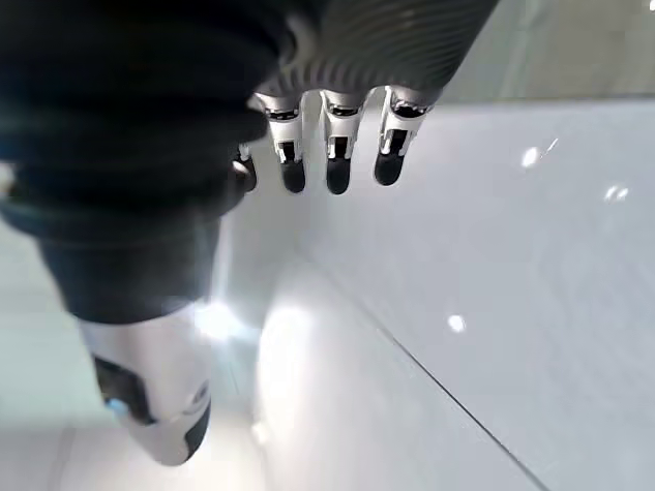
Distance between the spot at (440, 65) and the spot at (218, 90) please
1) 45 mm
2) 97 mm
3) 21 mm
1
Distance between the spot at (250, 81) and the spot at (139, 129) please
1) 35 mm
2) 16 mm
2
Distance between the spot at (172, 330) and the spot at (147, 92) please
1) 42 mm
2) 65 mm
1
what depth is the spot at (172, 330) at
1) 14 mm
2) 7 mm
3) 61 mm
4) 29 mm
3
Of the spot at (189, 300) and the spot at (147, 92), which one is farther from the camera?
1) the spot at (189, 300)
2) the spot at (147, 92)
1
